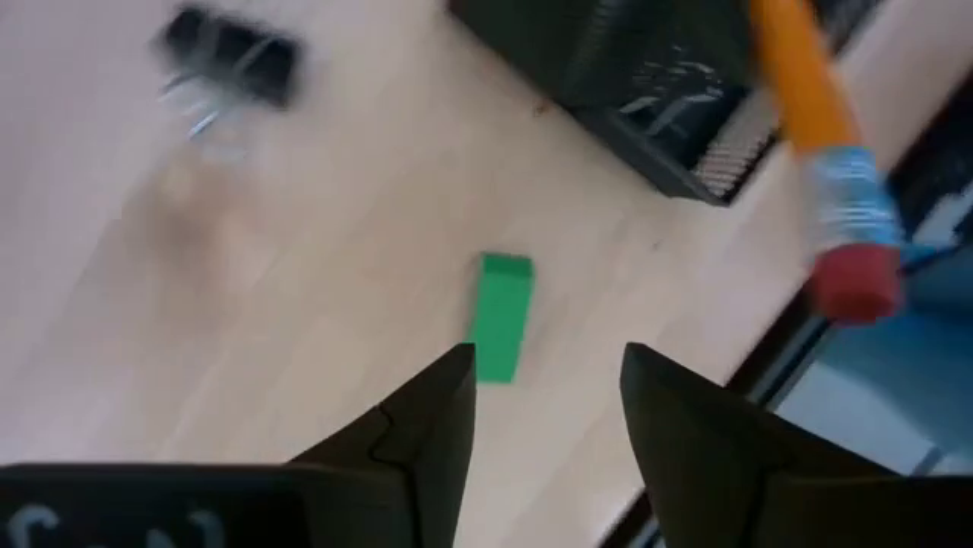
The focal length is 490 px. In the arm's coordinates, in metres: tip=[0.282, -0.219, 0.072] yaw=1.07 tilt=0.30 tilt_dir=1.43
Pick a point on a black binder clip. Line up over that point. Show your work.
Black binder clip: at (230, 63)
Where the gripper would land: (461, 281)
Gap right in the image ≈ -0.069 m
Gap up in the image ≈ 0.073 m
Image right, in the arm's axes = (cos(yaw), sin(yaw)) = (cos(1.07), sin(1.07)) = (0.480, 0.877)
Image up, in the arm's axes = (-sin(yaw), cos(yaw)) = (-0.877, 0.480)
Move = gap right × image right + gap up × image up = -0.069 × (0.480, 0.877) + 0.073 × (-0.877, 0.480) = (-0.097, -0.025) m
Target = tip + move = (0.282, -0.219) + (-0.097, -0.025) = (0.185, -0.244) m
Distance to move = √((-0.097)² + (-0.025)²) = 0.100 m
Already lined up (within 0.02 m)? 0.100 ≥ 0.02, so no
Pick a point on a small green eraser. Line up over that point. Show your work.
Small green eraser: at (500, 314)
Where the gripper would land: (461, 281)
Gap right in the image ≈ 0.013 m
Gap up in the image ≈ -0.011 m
Image right, in the arm's axes = (cos(yaw), sin(yaw)) = (cos(1.07), sin(1.07)) = (0.480, 0.877)
Image up, in the arm's axes = (-sin(yaw), cos(yaw)) = (-0.877, 0.480)
Move = gap right × image right + gap up × image up = 0.013 × (0.480, 0.877) + (-0.011) × (-0.877, 0.480) = (0.016, 0.006) m
Target = tip + move = (0.282, -0.219) + (0.016, 0.006) = (0.298, -0.213) m
Distance to move = √(0.016² + 0.006²) = 0.017 m
Already lined up (within 0.02 m)? 0.017 < 0.02, so yes
